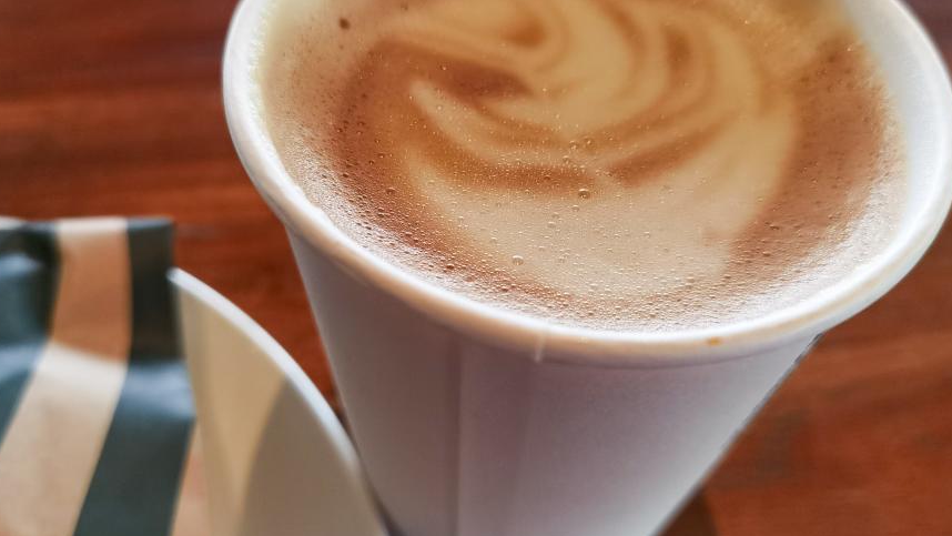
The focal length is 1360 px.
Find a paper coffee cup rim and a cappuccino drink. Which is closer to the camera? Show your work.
Paper coffee cup rim: pixel (583, 335), depth ≈ 15.8 cm
Cappuccino drink: pixel (578, 193), depth ≈ 19.6 cm
Depths: 15.8 < 19.6
Answer: paper coffee cup rim
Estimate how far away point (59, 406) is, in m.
0.215
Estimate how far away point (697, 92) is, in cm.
21.6
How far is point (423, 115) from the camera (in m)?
0.209
